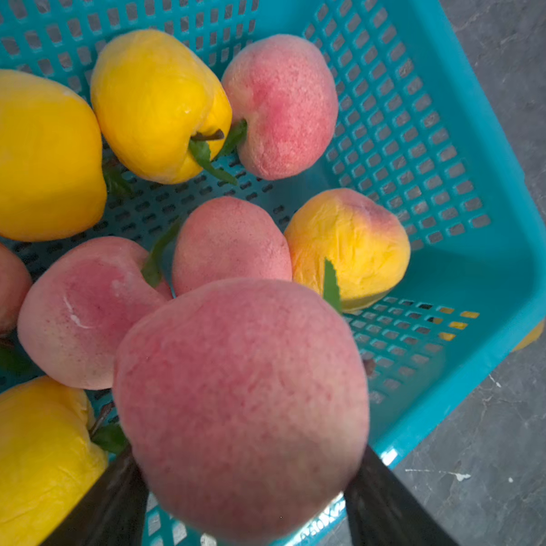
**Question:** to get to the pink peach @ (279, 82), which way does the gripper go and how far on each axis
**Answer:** 2.0 cm to the right; 10.1 cm up; 13.6 cm forward

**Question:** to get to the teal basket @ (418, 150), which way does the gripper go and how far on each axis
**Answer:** 11.2 cm to the right; 6.6 cm up; 14.7 cm forward

